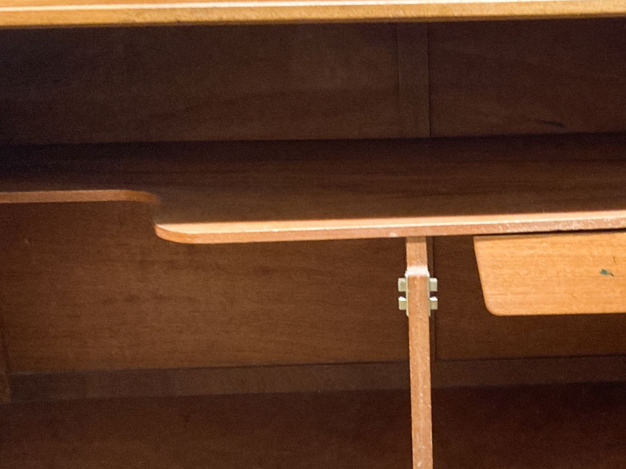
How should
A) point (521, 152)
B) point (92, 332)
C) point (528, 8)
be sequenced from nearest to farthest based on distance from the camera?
point (528, 8)
point (521, 152)
point (92, 332)

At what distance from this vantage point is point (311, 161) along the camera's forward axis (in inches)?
56.4

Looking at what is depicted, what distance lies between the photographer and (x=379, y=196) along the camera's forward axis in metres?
1.25

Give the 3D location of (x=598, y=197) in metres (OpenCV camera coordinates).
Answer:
(0.32, -0.04, 1.20)

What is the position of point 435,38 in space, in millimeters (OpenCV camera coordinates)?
(169, -270, 1508)

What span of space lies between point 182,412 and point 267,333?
6.7 inches

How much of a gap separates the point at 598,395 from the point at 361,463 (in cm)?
39

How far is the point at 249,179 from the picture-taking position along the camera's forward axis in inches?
53.9

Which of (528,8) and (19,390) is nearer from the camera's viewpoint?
(528,8)

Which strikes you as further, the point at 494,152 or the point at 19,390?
the point at 19,390

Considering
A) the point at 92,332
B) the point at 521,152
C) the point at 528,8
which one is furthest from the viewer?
the point at 92,332

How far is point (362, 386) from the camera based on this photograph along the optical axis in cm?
167

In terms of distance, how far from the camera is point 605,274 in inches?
44.6

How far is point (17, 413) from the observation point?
1.68 metres

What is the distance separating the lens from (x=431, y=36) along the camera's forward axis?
1506 millimetres

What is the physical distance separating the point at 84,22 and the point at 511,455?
782 millimetres

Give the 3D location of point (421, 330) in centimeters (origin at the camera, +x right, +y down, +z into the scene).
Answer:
(12, 10, 115)

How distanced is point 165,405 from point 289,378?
0.19 m

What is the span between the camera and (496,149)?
145 cm

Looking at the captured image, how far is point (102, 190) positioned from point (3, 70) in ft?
1.21

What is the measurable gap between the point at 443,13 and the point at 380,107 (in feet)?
1.59

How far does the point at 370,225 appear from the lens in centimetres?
114

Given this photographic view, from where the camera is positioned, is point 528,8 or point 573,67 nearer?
point 528,8
